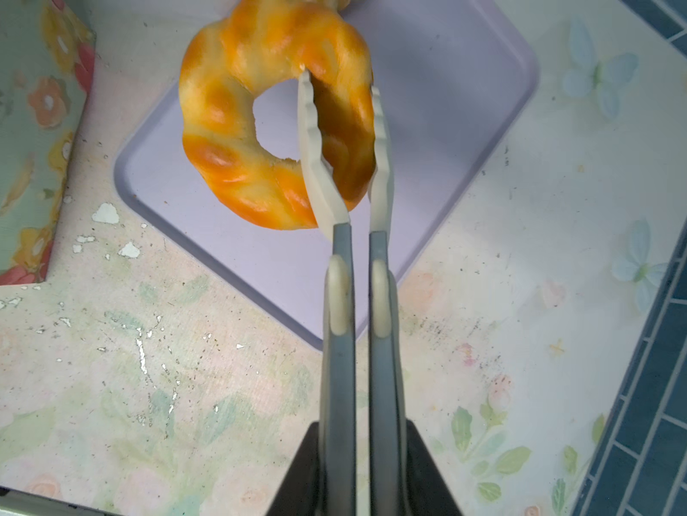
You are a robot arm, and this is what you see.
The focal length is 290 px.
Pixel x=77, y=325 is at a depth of 11in.
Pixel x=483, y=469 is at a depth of 13in.
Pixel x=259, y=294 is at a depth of 12in.
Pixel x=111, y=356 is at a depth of 11in.
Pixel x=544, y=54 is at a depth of 13in.
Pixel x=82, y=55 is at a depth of 10in.
